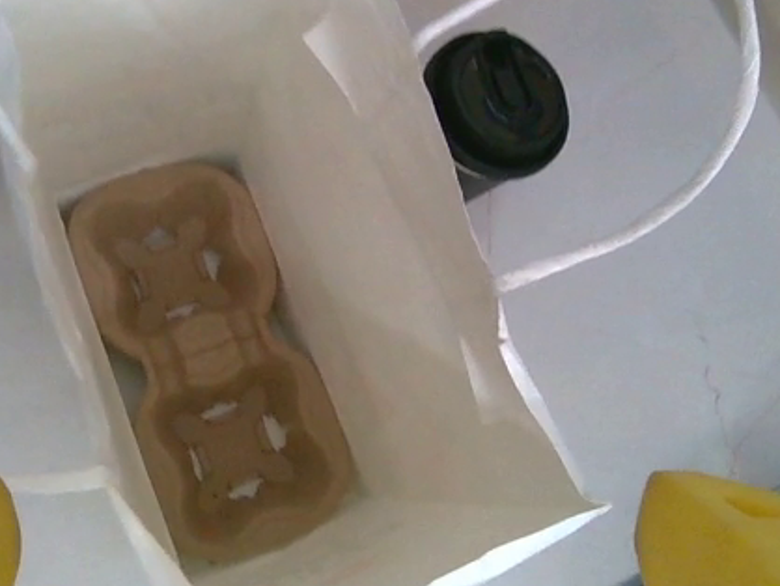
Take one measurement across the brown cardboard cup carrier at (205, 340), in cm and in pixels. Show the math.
True size ≈ 21.5 cm
Endpoints: (144, 173), (281, 548)
Apparent size = √((281 − 144)² + (548 − 173)²) = 399 px
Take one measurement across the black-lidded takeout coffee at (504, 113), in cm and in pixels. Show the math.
True size ≈ 8.4 cm
Endpoints: (474, 32), (527, 174)
Apparent size = √((527 − 474)² + (174 − 32)²) = 152 px
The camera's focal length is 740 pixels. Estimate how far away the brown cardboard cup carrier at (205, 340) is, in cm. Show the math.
Depth = focal length × true size ÷ apparent size = 740 × 21.5 ÷ 399 = 39.9 cm
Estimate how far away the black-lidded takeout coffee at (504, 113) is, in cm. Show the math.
Depth = focal length × true size ÷ apparent size = 740 × 8.4 ÷ 152 = 40.9 cm
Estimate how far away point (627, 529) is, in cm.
47.3
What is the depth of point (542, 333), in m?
0.501
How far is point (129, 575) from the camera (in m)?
0.396
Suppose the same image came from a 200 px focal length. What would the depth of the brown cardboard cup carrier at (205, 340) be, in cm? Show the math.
Depth = focal length × true size ÷ apparent size = 200 × 21.5 ÷ 399 = 10.8 cm
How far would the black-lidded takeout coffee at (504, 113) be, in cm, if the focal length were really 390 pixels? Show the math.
Depth = focal length × true size ÷ apparent size = 390 × 8.4 ÷ 152 = 21.6 cm
